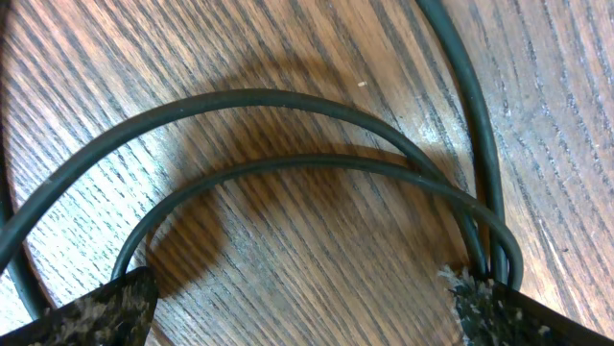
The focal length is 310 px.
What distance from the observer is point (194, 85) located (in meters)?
0.079

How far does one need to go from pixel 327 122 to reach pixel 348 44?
0.020 metres

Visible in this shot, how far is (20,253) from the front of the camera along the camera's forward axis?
0.094m

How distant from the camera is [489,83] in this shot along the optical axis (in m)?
0.078

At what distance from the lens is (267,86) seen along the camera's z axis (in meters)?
0.079

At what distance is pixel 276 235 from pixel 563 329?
0.068 metres

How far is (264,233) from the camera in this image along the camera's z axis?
0.092 m

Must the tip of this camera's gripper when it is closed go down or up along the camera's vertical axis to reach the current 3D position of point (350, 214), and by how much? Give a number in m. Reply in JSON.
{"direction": "up", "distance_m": 0.022}

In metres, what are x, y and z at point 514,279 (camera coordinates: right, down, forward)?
(0.062, 0.031, 0.092)

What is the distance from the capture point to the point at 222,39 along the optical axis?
0.075m

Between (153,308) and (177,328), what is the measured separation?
0.49 inches

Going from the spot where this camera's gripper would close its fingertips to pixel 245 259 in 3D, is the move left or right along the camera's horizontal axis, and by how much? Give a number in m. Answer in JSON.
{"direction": "left", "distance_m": 0.018}

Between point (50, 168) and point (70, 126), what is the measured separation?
1.5 cm

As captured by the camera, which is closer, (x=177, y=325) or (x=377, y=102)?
(x=377, y=102)

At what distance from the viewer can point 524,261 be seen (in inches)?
3.69

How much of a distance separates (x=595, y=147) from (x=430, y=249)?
0.051 metres

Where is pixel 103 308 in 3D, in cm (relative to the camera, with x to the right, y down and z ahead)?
(-4.8, 3.1, 7.2)

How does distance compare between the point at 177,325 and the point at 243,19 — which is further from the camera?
the point at 177,325

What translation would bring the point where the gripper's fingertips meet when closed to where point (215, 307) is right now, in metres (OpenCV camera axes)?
(-0.029, 0.009, 0.005)

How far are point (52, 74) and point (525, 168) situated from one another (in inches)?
5.00

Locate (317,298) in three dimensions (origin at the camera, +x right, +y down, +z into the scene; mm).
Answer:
(3, 39, 99)

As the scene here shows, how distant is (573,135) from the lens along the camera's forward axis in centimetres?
8.2

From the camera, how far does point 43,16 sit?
0.243 feet

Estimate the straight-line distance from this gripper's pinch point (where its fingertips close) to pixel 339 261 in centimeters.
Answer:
1.3
